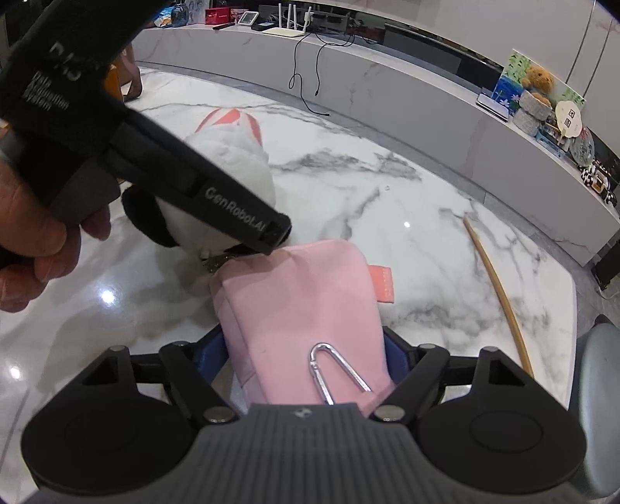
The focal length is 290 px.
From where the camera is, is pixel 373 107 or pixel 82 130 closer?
pixel 82 130

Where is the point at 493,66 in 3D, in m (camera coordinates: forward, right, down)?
(0.890, 0.856, -0.895)

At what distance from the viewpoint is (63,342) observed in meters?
0.147

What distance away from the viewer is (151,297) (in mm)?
180

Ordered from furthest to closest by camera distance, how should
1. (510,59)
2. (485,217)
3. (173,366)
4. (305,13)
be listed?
(305,13) > (510,59) > (485,217) > (173,366)

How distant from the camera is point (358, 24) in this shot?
3.528 feet

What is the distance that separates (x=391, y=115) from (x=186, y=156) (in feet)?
4.006

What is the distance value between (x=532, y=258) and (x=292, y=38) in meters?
1.340

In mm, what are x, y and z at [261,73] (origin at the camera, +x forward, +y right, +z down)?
(1263, -234, -973)

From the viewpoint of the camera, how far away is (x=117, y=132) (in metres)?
0.067

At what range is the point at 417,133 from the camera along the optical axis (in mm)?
1066

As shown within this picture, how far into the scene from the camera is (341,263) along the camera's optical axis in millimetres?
140

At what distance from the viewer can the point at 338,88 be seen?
1124 millimetres

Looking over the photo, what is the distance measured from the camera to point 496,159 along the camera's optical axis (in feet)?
3.010

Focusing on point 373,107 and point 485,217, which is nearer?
point 485,217

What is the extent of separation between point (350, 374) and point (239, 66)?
167.1cm

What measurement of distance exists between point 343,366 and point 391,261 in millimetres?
132
